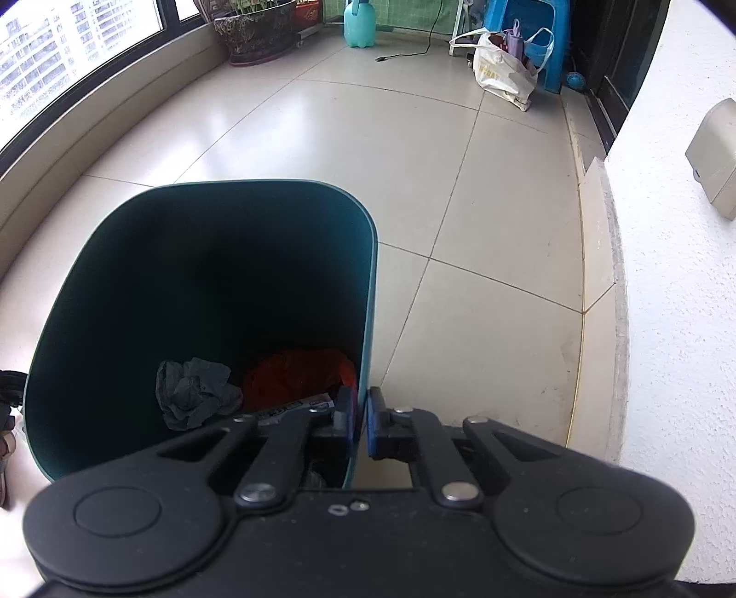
<question>Find a planter. Give the pixel, then the depth in cm.</question>
<answer>(258, 30), 87 centimeters</answer>
<question>What distance is there between the surface at (187, 73) and the surface at (586, 80)? Use cm. Round it.</question>
<answer>144 centimeters</answer>
<question>For this image, determine the depth of the blue stool. Use cm. Round it.</question>
<answer>77 centimeters</answer>
<question>Give the pixel coordinates of a white bag.</question>
<answer>(503, 69)</answer>
<question>Tell me the distance between the surface at (255, 139) and the green jug seen at (361, 23). Use cm. Round it.</question>
<answer>75 centimeters</answer>
